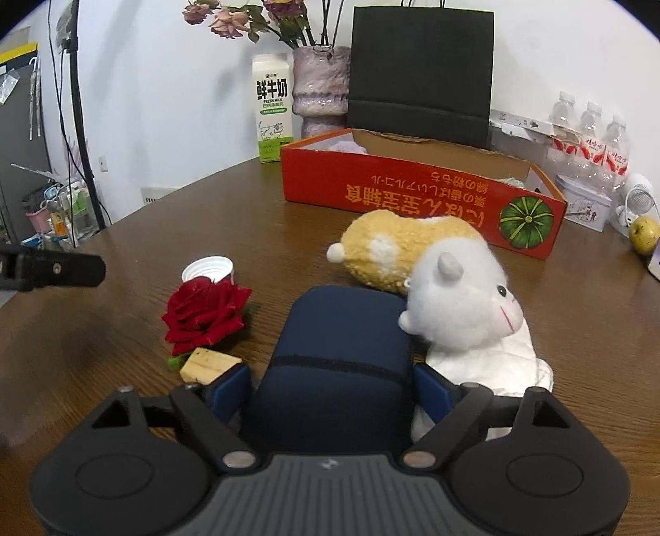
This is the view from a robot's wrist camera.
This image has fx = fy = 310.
the surface at (289, 233) distance from the surface at (380, 369)	21cm
Euclidean the surface at (87, 381)–the surface at (268, 197)	31cm
the surface at (274, 334) range from camera	19cm
viewer distance to the surface at (234, 262)	26cm
camera-nearest of the surface at (289, 233) and the surface at (380, 369)	the surface at (380, 369)
